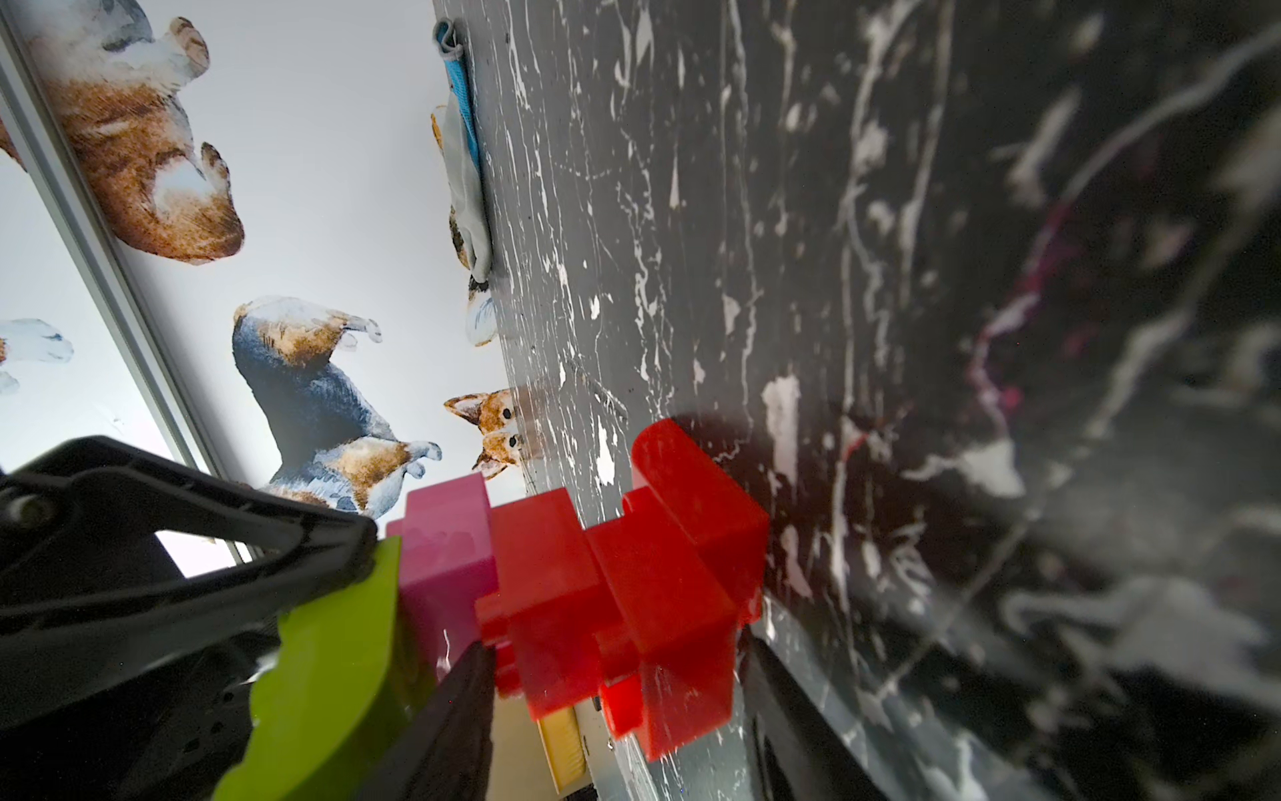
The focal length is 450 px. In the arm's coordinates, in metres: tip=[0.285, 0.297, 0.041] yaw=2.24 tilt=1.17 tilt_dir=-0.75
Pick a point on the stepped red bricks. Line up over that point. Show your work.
Stepped red bricks: at (645, 597)
Going straight down, the gripper lands at: (626, 663)
Gap right in the image ≈ 0.001 m
Gap up in the image ≈ 0.020 m
Image right, in the arm's axes = (cos(yaw), sin(yaw)) = (cos(2.24), sin(2.24)) = (-0.620, 0.784)
Image up, in the arm's axes = (-sin(yaw), cos(yaw)) = (-0.784, -0.620)
Move = gap right × image right + gap up × image up = 0.001 × (-0.620, 0.784) + 0.020 × (-0.784, -0.620) = (-0.016, -0.012) m
Target = tip + move = (0.285, 0.297) + (-0.016, -0.012) = (0.269, 0.285) m
Length of the move = √((-0.016)² + (-0.012)²) = 0.02000 m
Lined up before the move (within 0.02 m)? 0.02000 ≥ 0.02, so no
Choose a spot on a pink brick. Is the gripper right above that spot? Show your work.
Pink brick: at (446, 556)
Going straight down, the gripper lands at: (626, 663)
Gap right in the image ≈ -0.027 m
Gap up in the image ≈ 0.016 m
Image right, in the arm's axes = (cos(yaw), sin(yaw)) = (cos(2.24), sin(2.24)) = (-0.620, 0.784)
Image up, in the arm's axes = (-sin(yaw), cos(yaw)) = (-0.784, -0.620)
Move = gap right × image right + gap up × image up = -0.027 × (-0.620, 0.784) + 0.016 × (-0.784, -0.620) = (0.004, -0.031) m
Target = tip + move = (0.285, 0.297) + (0.004, -0.031) = (0.289, 0.266) m
Length of the move = √(0.004² + (-0.031)²) = 0.031 m
Lined up (within 0.02 m)? 0.031 ≥ 0.02, so no
